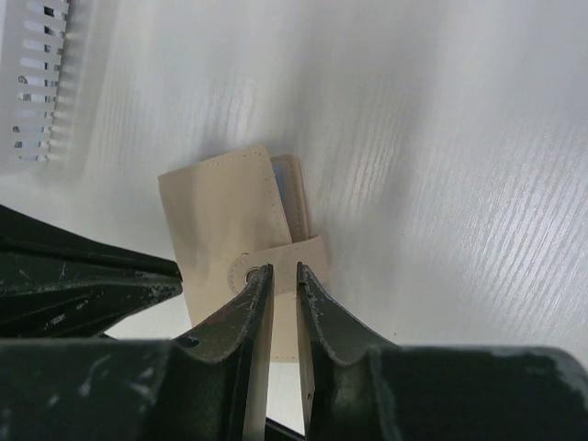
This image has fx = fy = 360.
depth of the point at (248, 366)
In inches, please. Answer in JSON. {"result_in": 2.5}
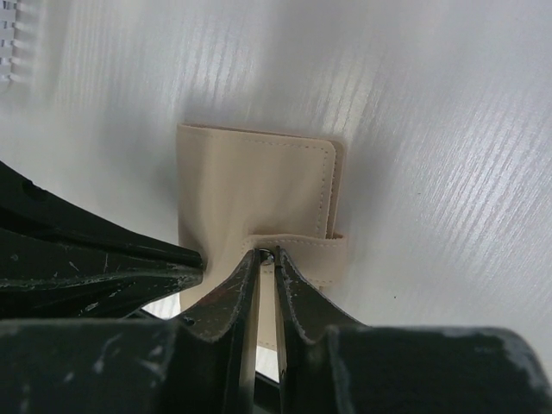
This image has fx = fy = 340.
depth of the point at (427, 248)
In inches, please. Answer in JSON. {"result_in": 5.6}
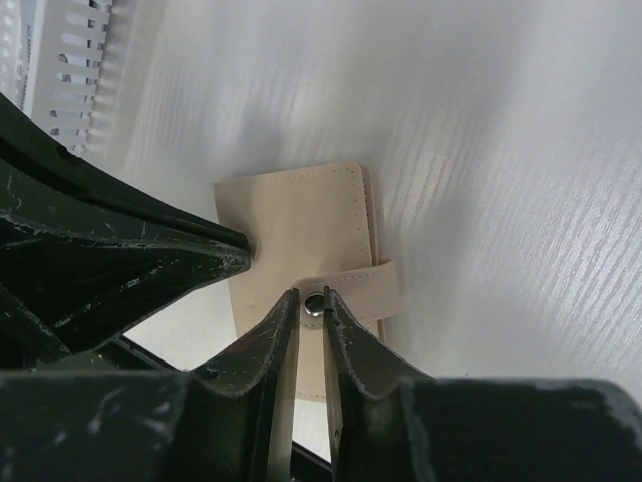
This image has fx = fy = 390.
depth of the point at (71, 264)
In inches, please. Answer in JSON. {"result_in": 5.3}
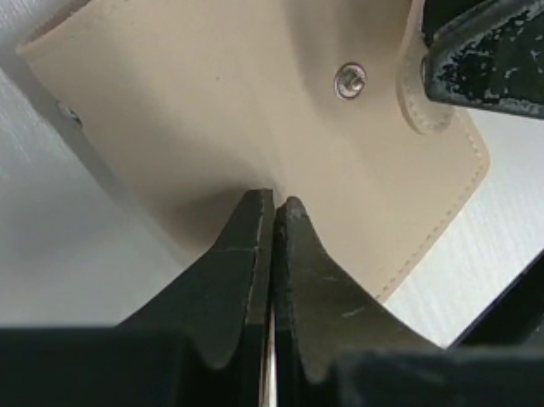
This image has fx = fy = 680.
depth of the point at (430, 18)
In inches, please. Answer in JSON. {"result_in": 5.4}
